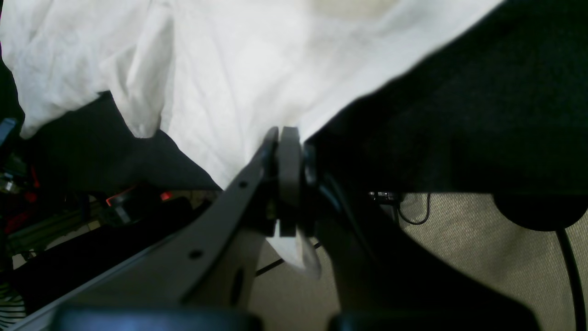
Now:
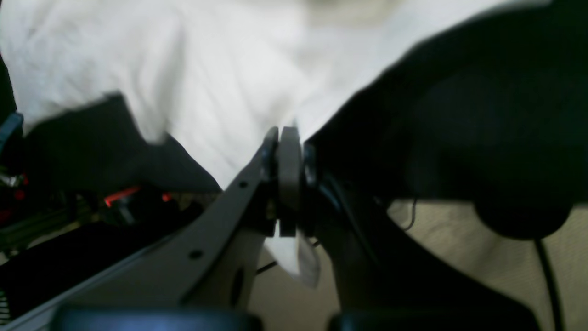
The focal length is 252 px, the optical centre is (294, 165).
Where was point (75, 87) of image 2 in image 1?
[71, 88]
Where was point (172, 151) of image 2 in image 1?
[167, 149]
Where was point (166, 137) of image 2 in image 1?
[160, 134]
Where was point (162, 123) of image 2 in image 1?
[154, 120]
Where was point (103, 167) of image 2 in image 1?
[105, 167]
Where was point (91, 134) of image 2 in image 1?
[92, 135]
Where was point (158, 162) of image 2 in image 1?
[154, 160]
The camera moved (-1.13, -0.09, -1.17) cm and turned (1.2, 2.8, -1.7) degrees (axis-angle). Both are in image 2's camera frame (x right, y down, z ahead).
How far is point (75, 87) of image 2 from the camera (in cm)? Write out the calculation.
Match in image 1: (71, 88)
Lens distortion: small
Corrected for the turn = (71, 88) rotated by (-1.2, -2.8, 1.7) degrees = (52, 83)
Disparity in x = 52 − 75 = -23 px
Pixels from centre = 52 − 294 = -242 px
Depth = (focal length × move right − pixels from centre × move ahead) / disparity = (252 × (-1.13) − (-242) × (-1.17)) / (-23) = (-284.76 − 283.14) / (-23) = -567.9 / (-23) = 24.7 cm
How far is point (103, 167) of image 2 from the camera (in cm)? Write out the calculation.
Match in image 1: (105, 167)
Lens distortion: small
Corrected for the turn = (105, 167) rotated by (-1.2, -2.8, 1.7) degrees = (85, 166)
Disparity in x = 85 − 103 = -18 px
Pixels from centre = 85 − 294 = -209 px
Depth = (focal length × move right − pixels from centre × move ahead) / disparity = (252 × (-1.13) − (-209) × (-1.17)) / (-18) = (-284.76 − 244.53) / (-18) = -529.29 / (-18) = 29.4 cm
